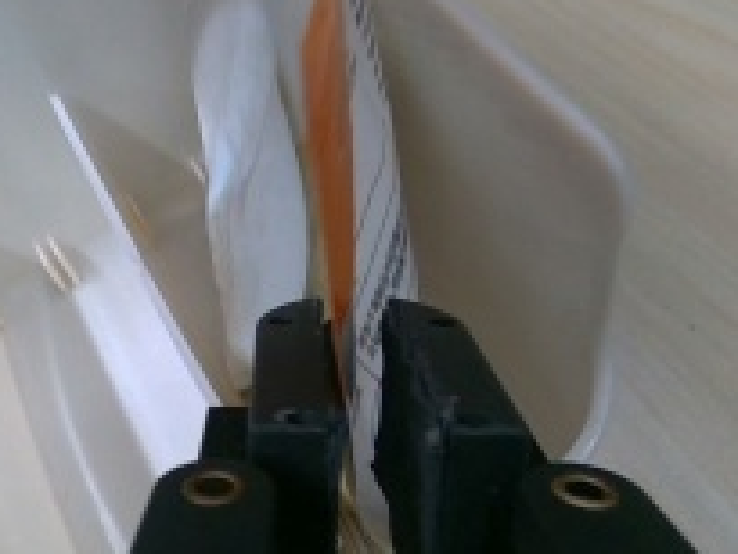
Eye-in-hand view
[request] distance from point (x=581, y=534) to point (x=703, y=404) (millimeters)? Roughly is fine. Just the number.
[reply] 142
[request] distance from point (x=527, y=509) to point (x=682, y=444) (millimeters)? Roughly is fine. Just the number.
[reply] 133
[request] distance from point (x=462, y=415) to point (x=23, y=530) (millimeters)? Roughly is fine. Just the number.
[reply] 151
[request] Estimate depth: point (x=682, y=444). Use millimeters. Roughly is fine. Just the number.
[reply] 187
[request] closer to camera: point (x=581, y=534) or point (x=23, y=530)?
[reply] point (x=581, y=534)
